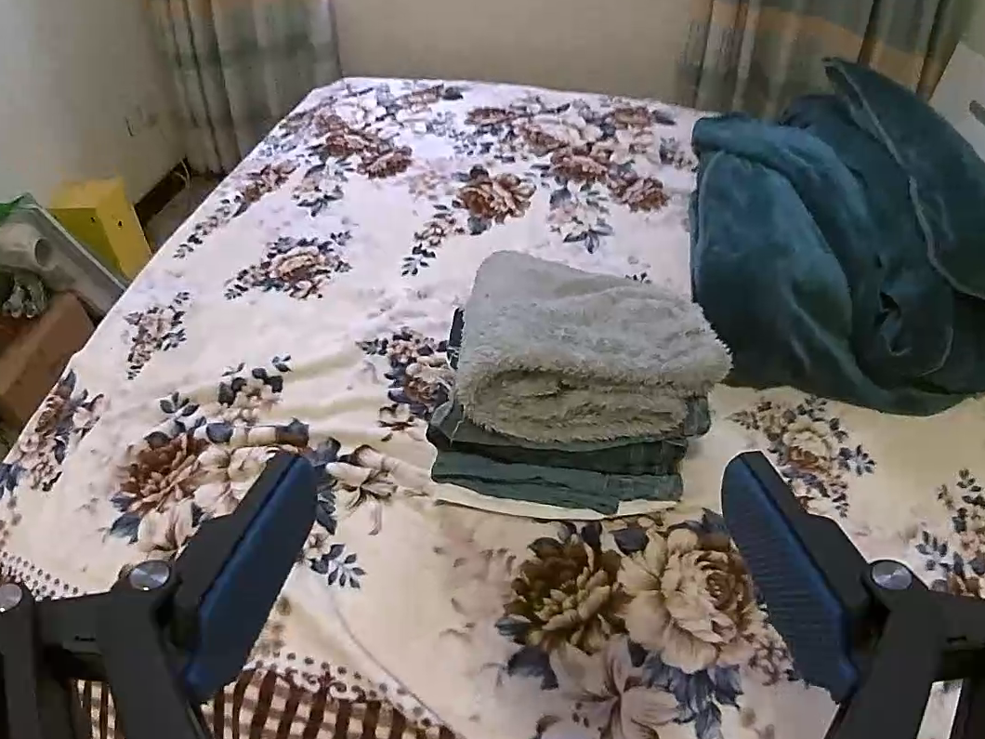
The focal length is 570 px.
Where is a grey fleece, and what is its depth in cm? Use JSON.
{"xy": [566, 353], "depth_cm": 57.0}
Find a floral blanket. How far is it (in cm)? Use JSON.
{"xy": [467, 689], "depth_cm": 50.8}
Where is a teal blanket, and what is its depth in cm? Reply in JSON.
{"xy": [865, 260], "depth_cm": 81.1}
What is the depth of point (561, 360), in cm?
56.3
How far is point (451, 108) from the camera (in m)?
1.51
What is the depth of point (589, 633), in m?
0.57
